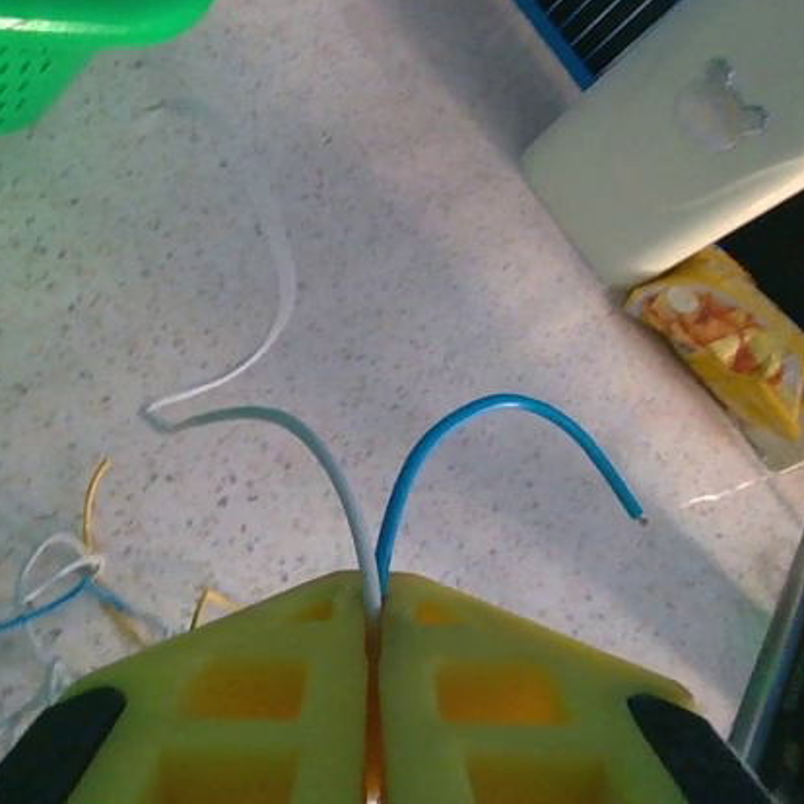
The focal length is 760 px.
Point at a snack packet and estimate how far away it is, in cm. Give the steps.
Position in the image: (721, 329)
Opposite edges: (668, 274), (802, 406)
Apparent size = sqrt((802 - 668)**2 + (406 - 274)**2) = 188 px
Actual size ~ 11.3 cm
Distance = focal length * actual size / apparent size = 760 * 11.3 / 188 = 45.7 cm
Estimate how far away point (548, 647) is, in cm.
7.1
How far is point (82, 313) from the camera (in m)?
0.273
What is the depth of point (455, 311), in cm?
39.4
